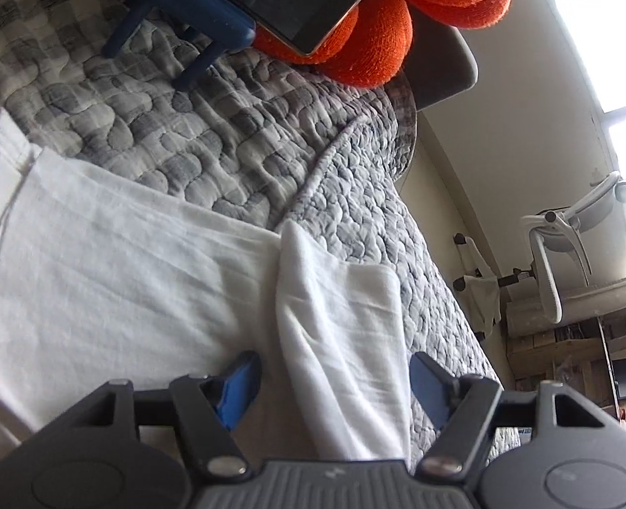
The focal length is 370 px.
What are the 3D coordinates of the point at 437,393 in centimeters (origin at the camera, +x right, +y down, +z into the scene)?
(3.9, 4.3, 10.4)

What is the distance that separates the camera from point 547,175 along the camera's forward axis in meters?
1.823

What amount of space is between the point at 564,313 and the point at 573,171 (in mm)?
935

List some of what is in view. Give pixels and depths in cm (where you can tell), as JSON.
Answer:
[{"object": "small blue stand", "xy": [192, 21], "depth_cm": 15.2}, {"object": "office chair", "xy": [570, 247]}, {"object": "grey quilted bedspread", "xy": [221, 124], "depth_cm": 21.2}]

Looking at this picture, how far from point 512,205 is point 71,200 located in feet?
7.639

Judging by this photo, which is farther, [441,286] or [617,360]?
[617,360]

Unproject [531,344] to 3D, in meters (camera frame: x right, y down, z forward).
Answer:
(1.479, 0.602, 2.124)

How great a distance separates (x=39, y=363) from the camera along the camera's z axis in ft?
0.302

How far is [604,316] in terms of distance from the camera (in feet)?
6.366

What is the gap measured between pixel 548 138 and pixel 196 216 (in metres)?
2.171

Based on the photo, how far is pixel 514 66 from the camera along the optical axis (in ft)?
5.151

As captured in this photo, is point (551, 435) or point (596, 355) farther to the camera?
point (596, 355)

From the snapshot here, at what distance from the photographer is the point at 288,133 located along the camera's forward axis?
267mm

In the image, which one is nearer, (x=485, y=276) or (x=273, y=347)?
(x=273, y=347)

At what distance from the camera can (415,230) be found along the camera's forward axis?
0.368 metres

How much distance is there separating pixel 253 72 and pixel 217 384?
0.783 feet

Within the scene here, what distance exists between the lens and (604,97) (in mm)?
1445

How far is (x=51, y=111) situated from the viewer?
0.431ft
